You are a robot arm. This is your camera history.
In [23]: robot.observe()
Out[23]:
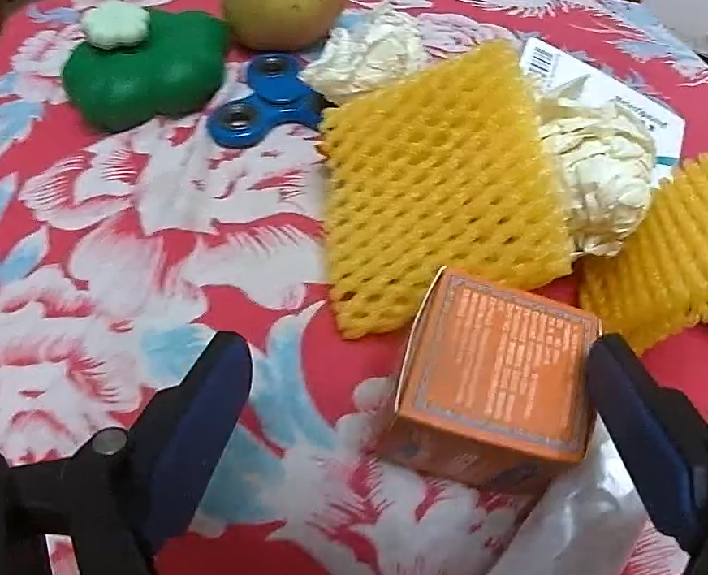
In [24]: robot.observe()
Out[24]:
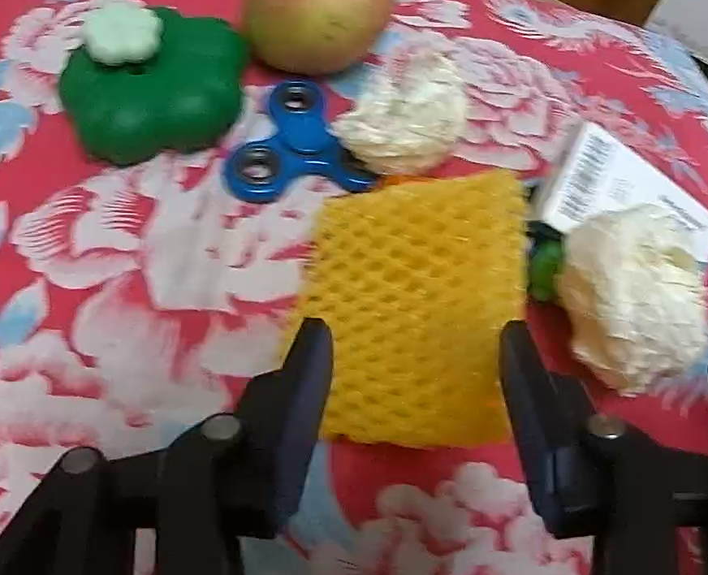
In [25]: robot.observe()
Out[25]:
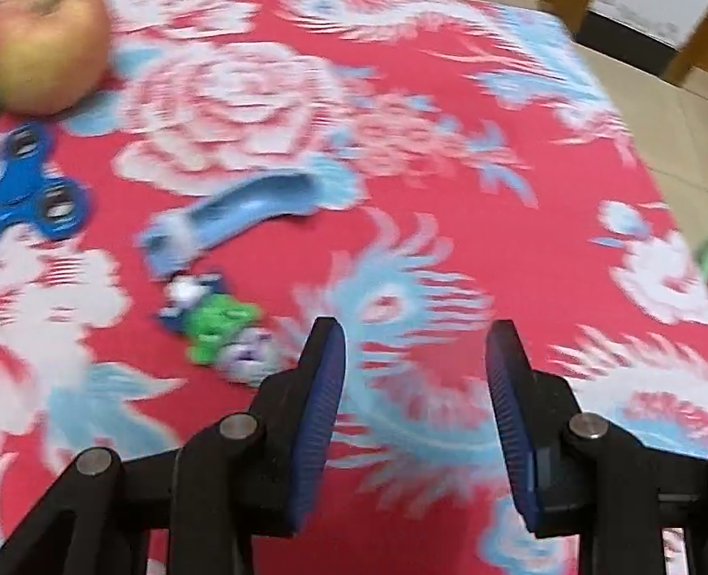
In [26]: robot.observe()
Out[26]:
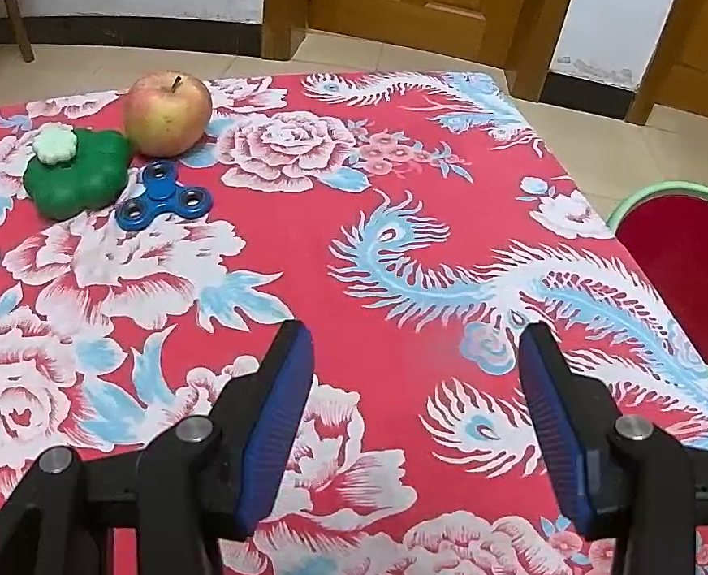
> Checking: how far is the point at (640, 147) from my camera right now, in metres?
1.449
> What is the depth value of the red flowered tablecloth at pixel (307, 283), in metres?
0.315
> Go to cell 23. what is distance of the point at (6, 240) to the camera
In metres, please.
0.179
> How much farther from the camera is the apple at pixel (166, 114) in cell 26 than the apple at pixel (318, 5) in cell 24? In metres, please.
0.148
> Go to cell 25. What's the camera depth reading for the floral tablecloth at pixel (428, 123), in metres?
0.245
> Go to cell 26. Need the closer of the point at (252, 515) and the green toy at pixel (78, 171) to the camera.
point at (252, 515)
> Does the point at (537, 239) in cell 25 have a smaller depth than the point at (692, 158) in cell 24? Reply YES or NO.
YES.
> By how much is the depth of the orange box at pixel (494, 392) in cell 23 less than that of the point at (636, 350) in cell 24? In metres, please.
0.033
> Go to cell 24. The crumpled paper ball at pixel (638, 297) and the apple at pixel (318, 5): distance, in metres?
0.171
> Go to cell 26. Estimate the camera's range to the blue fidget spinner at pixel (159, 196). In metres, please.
0.341
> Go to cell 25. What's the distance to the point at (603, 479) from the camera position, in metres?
0.066
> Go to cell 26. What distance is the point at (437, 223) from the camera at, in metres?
0.356
